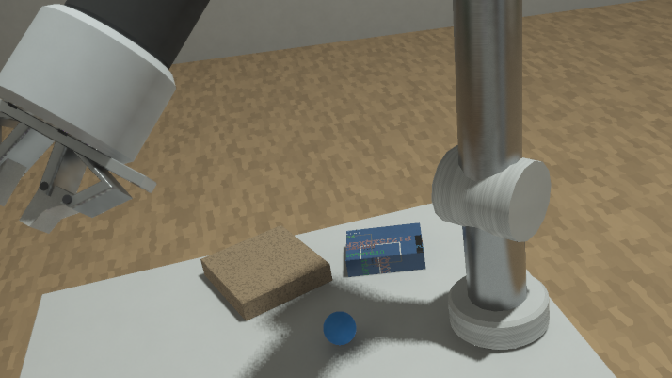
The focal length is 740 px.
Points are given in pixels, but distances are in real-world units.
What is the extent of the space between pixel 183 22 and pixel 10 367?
1.833 metres

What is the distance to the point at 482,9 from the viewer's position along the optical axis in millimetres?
631

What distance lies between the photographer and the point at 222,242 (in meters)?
2.365

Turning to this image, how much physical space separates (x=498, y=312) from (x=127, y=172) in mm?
497

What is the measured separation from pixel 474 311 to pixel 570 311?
1149 millimetres

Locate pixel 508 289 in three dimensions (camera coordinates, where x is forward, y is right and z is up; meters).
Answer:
(0.749, 0.173, -0.101)

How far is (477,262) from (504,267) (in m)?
0.027

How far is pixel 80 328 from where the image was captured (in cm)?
90.3

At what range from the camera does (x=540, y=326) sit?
75.9 centimetres

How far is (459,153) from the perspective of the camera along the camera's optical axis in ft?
2.329

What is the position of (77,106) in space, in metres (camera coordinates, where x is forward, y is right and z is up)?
(0.348, -0.122, 0.039)

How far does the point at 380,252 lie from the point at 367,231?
0.055 meters

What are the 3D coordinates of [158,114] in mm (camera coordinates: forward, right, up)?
(387, -93, 39)

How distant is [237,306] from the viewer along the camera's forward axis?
0.876 m

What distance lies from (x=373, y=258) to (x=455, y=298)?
0.466ft

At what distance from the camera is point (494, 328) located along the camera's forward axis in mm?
745

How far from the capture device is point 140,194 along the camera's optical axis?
277.5cm

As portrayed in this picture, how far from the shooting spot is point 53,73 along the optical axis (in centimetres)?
34.7
